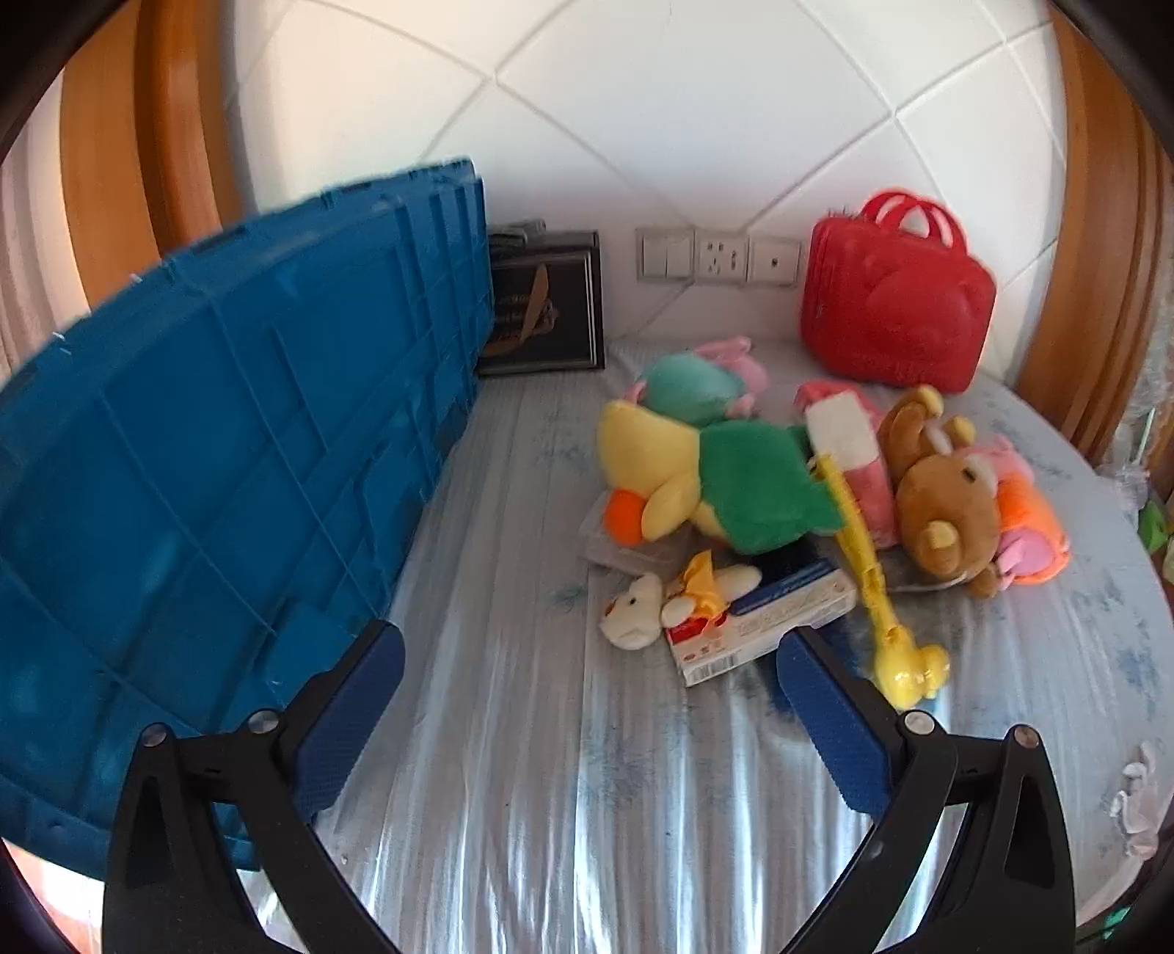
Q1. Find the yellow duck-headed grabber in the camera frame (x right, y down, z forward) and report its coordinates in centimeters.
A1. [19.2, 5.9, 24.9]

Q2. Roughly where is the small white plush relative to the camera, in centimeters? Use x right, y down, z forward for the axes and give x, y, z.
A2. [3.1, 8.2, 29.6]

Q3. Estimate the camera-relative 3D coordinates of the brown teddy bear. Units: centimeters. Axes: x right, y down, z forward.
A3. [27.2, 0.7, 26.8]

